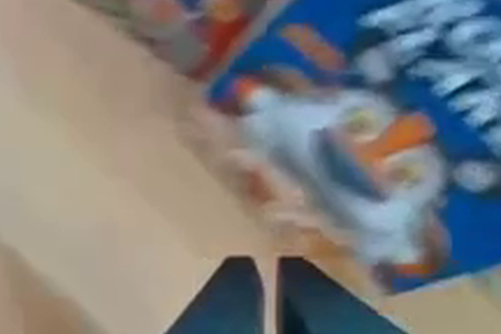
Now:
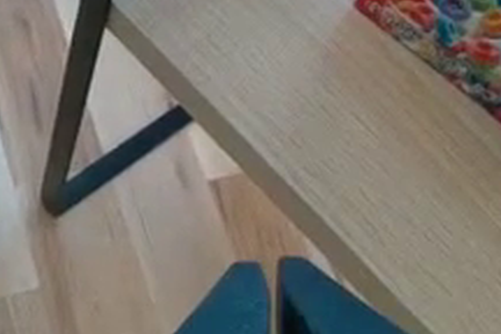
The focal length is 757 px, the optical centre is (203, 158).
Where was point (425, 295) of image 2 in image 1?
[57, 253]
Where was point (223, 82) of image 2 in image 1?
out of view
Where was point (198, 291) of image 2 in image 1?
out of view
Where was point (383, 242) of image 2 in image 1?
[13, 202]
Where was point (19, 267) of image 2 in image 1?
out of view
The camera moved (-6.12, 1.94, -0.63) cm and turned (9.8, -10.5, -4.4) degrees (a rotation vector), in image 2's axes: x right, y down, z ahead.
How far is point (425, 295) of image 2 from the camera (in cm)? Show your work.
Same point in image 1: (57, 253)
Lens distortion: small
With the camera's turn undone = (57, 253) rotated by (-9.8, 10.5, 4.4) degrees = (183, 379)
Parallax in x = 183 − 425 = -242 px
Pixels from centre = 183 − 203 = -20 px
Depth = (focal length × move right − pixels from centre × move ahead) / parallax = (757 × (-6.12) − (-20) × (-0.63)) / (-242) = (-4632.84 − 12.6) / (-242) = -4645.44 / (-242) = 19.2 cm
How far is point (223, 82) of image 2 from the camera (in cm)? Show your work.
Same point in image 1: out of view, so can't triangulate
Depth ≈ 20.6 cm
